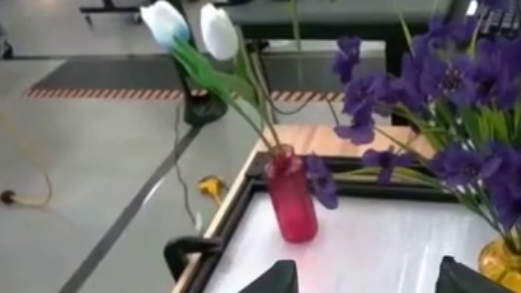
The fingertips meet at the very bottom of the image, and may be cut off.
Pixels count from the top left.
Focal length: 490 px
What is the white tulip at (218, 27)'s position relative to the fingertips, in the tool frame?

Left by 10.2 centimetres; up by 4.8 centimetres; forward by 34.3 centimetres

